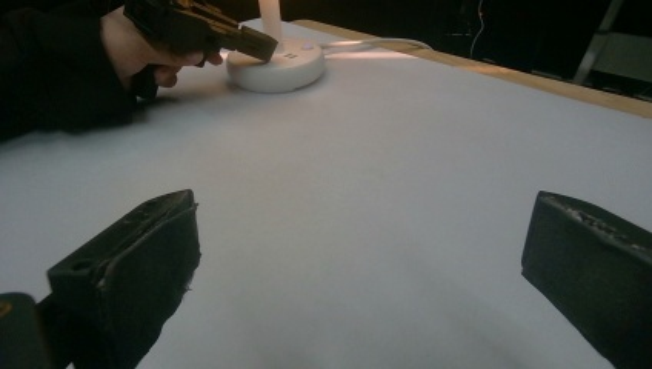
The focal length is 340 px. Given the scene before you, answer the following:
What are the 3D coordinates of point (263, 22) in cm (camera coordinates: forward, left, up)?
(37.3, 6.9, 18.2)

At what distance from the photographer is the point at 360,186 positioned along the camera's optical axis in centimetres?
25.0

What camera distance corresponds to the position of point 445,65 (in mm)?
432

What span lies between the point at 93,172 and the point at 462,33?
1883mm

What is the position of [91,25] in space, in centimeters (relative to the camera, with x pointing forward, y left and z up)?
(28.2, 19.9, 13.5)

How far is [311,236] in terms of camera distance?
8.40 inches

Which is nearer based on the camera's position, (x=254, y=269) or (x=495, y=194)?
(x=254, y=269)

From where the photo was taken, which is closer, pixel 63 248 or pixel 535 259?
pixel 535 259

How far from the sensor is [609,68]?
1248 millimetres

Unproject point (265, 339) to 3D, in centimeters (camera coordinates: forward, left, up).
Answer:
(16.3, 2.9, -7.6)

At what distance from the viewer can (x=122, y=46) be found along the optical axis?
0.29m

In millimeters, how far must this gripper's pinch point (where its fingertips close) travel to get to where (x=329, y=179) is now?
146

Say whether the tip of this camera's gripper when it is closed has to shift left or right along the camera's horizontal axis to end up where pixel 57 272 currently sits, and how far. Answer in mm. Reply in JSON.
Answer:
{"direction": "left", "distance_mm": 53}

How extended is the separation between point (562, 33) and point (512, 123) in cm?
140.5

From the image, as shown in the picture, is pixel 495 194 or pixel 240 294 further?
pixel 495 194

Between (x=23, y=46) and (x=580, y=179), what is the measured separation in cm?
45.5

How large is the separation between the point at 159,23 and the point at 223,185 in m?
0.15

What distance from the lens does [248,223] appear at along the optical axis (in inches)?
8.79

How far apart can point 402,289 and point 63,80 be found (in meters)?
0.33

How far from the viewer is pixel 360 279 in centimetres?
18.8

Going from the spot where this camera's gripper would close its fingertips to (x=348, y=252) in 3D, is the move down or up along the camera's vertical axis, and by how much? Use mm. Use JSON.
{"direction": "down", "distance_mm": 35}

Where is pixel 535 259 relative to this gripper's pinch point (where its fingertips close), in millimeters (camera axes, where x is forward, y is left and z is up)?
(-28, -44, -12)

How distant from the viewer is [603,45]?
1.21 m

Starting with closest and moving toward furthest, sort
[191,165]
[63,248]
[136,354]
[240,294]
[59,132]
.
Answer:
[136,354]
[240,294]
[63,248]
[191,165]
[59,132]

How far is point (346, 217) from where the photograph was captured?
0.740ft

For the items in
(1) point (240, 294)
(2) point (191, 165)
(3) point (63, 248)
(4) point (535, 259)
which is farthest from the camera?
(2) point (191, 165)

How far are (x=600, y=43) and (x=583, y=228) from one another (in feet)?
5.18
